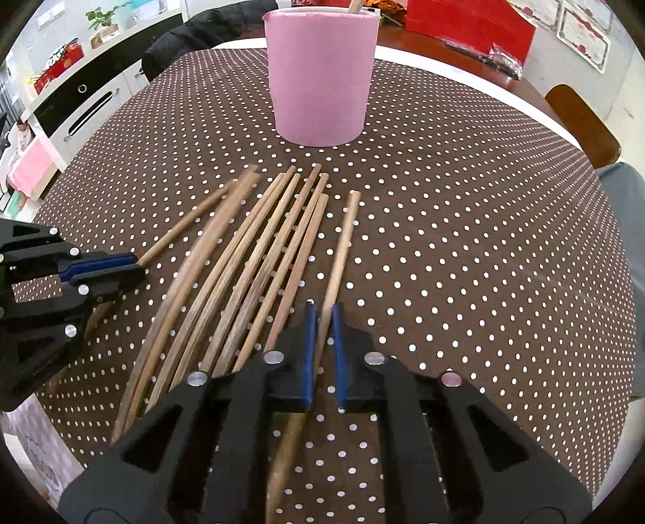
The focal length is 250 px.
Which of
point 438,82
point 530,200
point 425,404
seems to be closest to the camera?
point 425,404

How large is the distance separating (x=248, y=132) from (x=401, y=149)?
0.449ft

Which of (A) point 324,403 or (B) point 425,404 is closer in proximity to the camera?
(B) point 425,404

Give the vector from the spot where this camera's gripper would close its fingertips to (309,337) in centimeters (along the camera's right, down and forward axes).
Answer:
(-0.7, -0.2, -3.6)

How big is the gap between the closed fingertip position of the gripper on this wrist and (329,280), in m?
0.021

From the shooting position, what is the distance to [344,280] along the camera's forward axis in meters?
0.138

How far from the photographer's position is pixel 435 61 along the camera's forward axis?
324 millimetres

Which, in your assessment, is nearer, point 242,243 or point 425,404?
point 425,404

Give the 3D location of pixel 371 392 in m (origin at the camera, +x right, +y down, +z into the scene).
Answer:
(0.014, 0.044, 0.066)

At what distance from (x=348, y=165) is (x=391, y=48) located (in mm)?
369

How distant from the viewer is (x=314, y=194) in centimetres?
16.2

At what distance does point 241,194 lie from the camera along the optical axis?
0.165 meters

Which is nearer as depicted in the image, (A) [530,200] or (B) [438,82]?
(A) [530,200]

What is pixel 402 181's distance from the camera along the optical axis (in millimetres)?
173

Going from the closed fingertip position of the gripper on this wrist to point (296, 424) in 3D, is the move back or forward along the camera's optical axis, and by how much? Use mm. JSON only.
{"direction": "back", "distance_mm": 30}

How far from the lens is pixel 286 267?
0.453 ft

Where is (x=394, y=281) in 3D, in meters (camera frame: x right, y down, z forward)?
(0.040, 0.019, 0.138)

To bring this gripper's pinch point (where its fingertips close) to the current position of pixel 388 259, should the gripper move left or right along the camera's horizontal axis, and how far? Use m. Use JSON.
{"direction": "right", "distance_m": 0.037}

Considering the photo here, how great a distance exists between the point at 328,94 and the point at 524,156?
0.236m

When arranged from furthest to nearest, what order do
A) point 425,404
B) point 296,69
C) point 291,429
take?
1. point 296,69
2. point 291,429
3. point 425,404

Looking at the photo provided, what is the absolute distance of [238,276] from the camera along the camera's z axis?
138 millimetres

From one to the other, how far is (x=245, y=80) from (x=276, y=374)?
33.9 centimetres

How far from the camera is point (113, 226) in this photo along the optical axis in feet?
0.512

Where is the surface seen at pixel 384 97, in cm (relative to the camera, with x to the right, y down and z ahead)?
(6.8, -17.1, 23.8)

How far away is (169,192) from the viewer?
17.0 cm

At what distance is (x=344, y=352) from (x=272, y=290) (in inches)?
2.42

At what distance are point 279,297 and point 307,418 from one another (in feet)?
0.221
